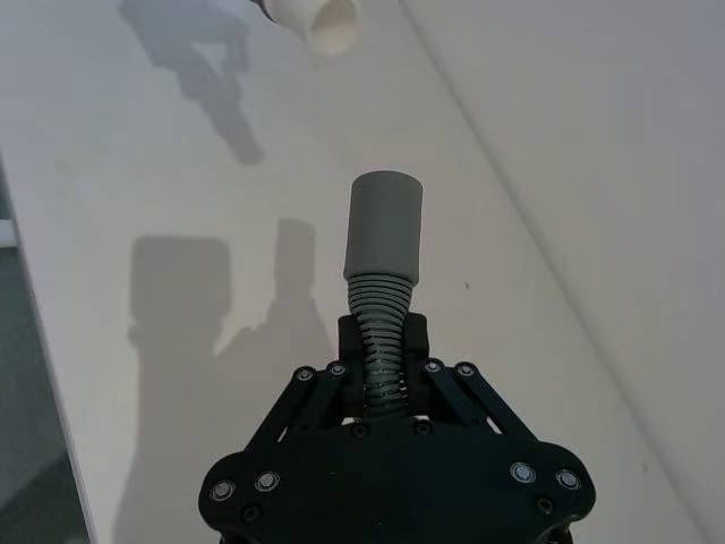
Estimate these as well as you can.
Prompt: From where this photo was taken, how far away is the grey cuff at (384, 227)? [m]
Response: The camera is 0.170 meters from the grey cuff at (384, 227).

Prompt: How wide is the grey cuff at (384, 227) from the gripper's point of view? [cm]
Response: Around 2.8 centimeters, I'd say.

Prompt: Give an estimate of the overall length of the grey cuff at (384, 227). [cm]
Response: I'd say 4.0 centimeters.

